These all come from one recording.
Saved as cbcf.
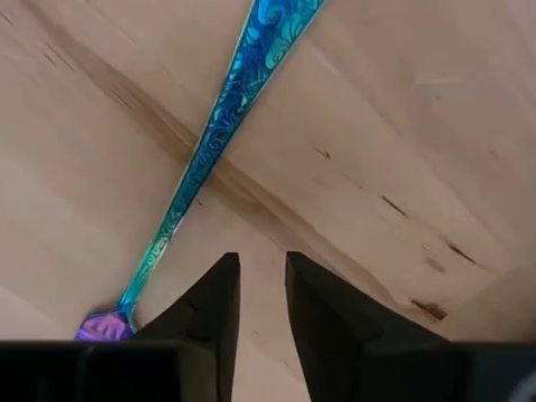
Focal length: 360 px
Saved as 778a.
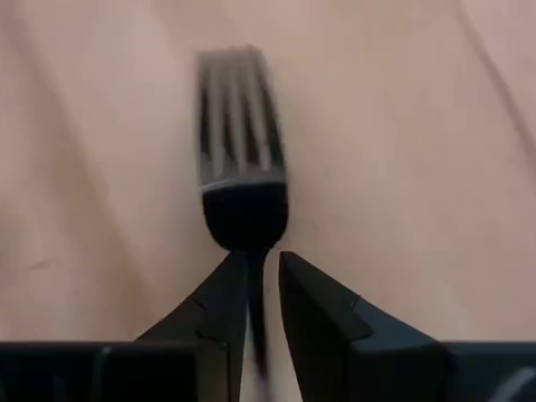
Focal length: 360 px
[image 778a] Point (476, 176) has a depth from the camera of 11.5 cm.
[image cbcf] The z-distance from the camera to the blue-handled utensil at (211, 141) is 11.3 cm.
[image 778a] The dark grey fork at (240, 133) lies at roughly 10.0 cm from the camera.
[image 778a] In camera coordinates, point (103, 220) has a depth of 10.3 cm.
